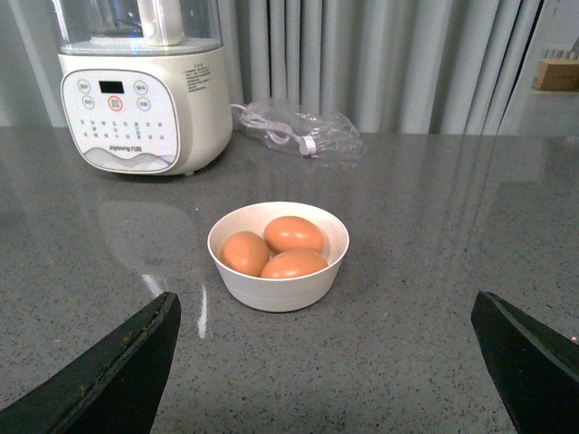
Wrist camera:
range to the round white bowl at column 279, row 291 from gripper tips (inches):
7
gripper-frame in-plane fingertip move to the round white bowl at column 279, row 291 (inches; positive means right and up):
(-1, -4)
